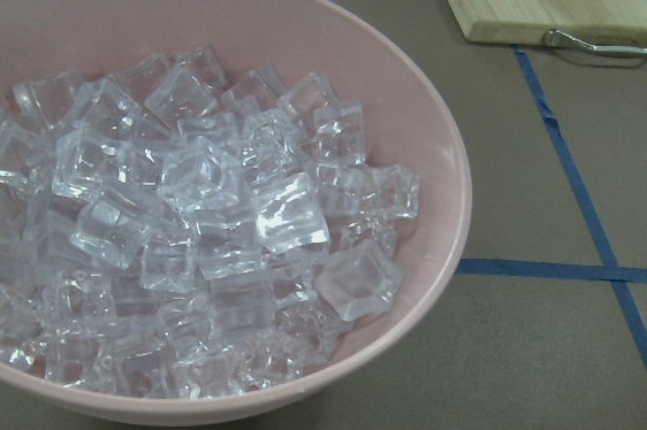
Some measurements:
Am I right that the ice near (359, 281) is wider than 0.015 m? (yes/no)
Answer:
Yes
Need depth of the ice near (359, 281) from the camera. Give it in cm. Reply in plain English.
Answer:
From the lens, the ice near (359, 281) is about 20.1 cm away.
